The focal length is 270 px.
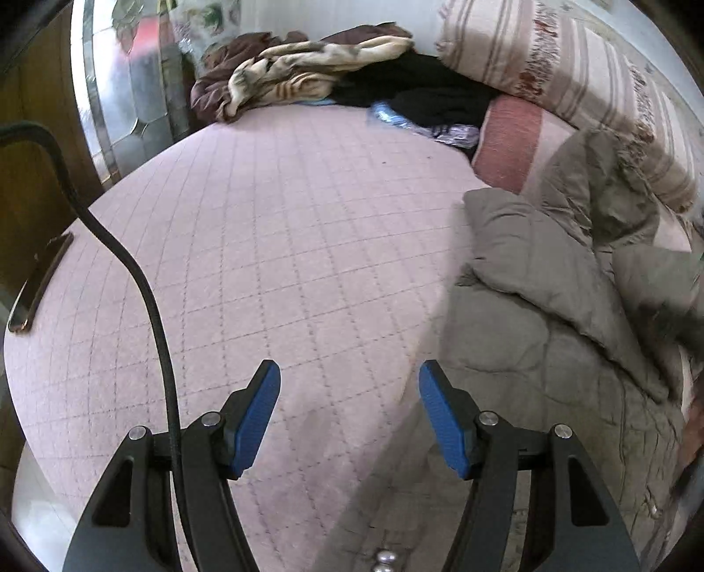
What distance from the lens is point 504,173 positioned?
1.432 feet

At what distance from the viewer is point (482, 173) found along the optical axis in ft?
1.54

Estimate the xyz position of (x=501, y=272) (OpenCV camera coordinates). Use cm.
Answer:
(13.5, -2.0, 21.6)

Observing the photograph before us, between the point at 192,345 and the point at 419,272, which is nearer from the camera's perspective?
the point at 192,345

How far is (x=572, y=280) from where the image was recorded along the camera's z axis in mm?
210

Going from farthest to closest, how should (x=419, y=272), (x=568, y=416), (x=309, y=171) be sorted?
(x=309, y=171) → (x=419, y=272) → (x=568, y=416)

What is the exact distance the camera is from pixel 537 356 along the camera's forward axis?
7.33 inches

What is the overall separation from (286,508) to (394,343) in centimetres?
14.9

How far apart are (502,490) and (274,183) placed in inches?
14.34

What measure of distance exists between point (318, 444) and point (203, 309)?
142mm

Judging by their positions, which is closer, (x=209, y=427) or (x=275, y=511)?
(x=209, y=427)

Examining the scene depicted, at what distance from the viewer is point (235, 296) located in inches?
8.53

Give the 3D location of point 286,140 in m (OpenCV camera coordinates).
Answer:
(-0.109, -0.262, 0.397)

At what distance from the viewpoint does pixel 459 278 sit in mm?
250

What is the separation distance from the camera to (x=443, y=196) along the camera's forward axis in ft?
1.20

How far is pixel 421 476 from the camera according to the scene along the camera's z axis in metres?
0.13

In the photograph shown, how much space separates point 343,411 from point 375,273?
130 mm

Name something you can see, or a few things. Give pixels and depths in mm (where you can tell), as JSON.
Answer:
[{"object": "striped bolster", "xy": [572, 79]}, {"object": "pink quilted bedspread", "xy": [273, 246], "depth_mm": 257}]
